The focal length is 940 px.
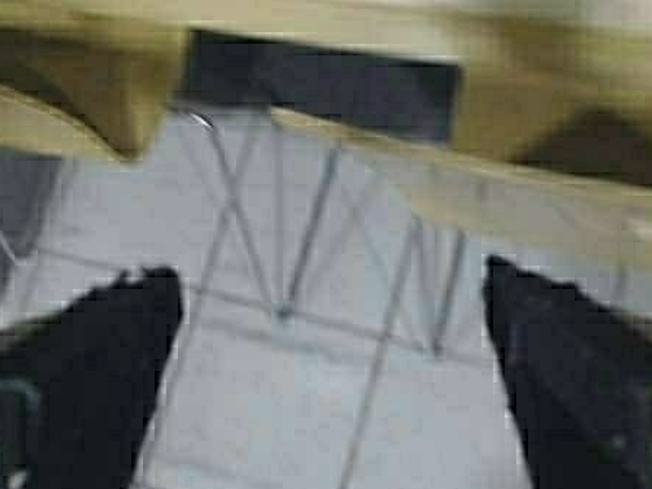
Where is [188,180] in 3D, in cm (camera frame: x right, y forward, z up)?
(-19.6, 135.2, 9.2)

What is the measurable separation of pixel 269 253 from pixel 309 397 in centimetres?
21.1

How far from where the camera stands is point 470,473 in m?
1.169

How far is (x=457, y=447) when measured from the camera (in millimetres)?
1183

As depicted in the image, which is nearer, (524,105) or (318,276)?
(524,105)

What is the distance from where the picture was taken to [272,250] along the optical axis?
1.313m

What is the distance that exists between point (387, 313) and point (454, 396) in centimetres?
14.2

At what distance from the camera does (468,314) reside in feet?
4.015

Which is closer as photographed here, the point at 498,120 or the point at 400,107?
the point at 498,120

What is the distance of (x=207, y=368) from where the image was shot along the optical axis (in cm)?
130.2

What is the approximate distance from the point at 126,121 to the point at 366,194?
41.1 centimetres

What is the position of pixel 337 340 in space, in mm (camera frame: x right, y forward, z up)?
(16, 1263, -129)

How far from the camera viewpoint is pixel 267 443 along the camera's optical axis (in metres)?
1.251

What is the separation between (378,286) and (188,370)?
0.946ft

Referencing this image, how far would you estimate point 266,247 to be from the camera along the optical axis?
1.323 m

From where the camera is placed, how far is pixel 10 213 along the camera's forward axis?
1.433m

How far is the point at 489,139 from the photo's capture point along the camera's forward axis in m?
0.870

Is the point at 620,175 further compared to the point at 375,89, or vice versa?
the point at 375,89

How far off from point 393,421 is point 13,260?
2.068ft

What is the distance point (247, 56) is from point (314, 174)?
0.685 feet

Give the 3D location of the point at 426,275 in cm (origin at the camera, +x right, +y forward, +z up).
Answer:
(13.3, 123.7, -4.0)
